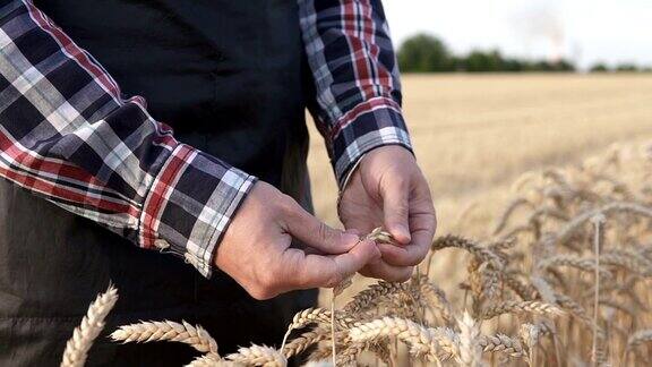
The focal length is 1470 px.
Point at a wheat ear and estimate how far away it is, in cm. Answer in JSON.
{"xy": [408, 335], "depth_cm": 111.3}
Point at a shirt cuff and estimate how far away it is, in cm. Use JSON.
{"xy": [191, 205], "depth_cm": 125.2}
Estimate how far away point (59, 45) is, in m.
1.297
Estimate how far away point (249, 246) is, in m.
1.219
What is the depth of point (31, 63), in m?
1.286
